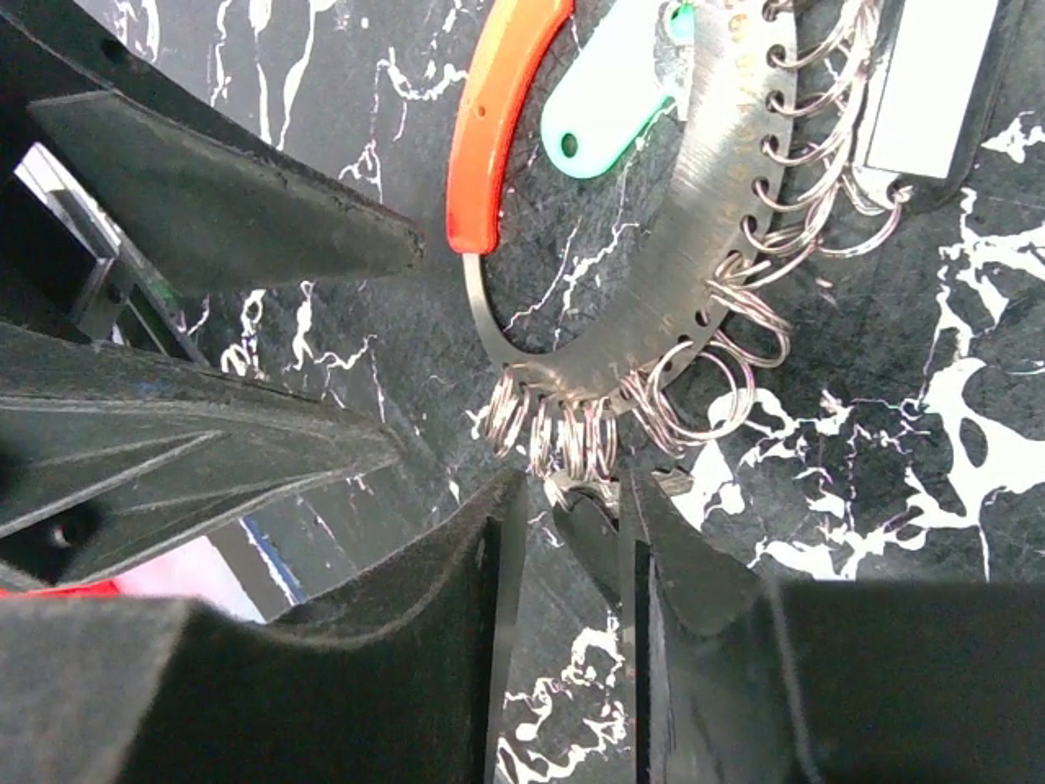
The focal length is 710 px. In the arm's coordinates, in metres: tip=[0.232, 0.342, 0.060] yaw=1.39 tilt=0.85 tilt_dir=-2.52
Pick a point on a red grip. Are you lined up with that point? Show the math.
Red grip: at (475, 146)
Where the gripper would land if lowered vertically: (679, 426)
Gap right in the picture ~ -0.060 m
Gap up in the picture ~ 0.068 m
Picture right, in the arm's axes = (cos(yaw), sin(yaw)) = (cos(1.39), sin(1.39)) = (0.180, 0.984)
Picture up, in the arm's axes = (-sin(yaw), cos(yaw)) = (-0.984, 0.180)
Move = gap right * picture right + gap up * picture up = -0.060 * (0.180, 0.984) + 0.068 * (-0.984, 0.180) = (-0.078, -0.047) m
New position = tip + move = (0.232, 0.342) + (-0.078, -0.047) = (0.154, 0.295) m
Length of the move = sqrt((-0.078)**2 + (-0.047)**2) = 0.091 m
Lined up (within 0.02 m)? 0.091 >= 0.02, so no
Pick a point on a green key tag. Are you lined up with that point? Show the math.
Green key tag: at (611, 93)
Where the gripper would land if lowered vertically: (679, 426)
Gap right in the picture ~ -0.017 m
Gap up in the picture ~ 0.079 m
Picture right, in the arm's axes = (cos(yaw), sin(yaw)) = (cos(1.39), sin(1.39)) = (0.180, 0.984)
Picture up, in the arm's axes = (-sin(yaw), cos(yaw)) = (-0.984, 0.180)
Move = gap right * picture right + gap up * picture up = -0.017 * (0.180, 0.984) + 0.079 * (-0.984, 0.180) = (-0.081, -0.003) m
New position = tip + move = (0.232, 0.342) + (-0.081, -0.003) = (0.151, 0.339) m
Length of the move = sqrt((-0.081)**2 + (-0.003)**2) = 0.081 m
Lined up (within 0.02 m)? 0.081 >= 0.02, so no
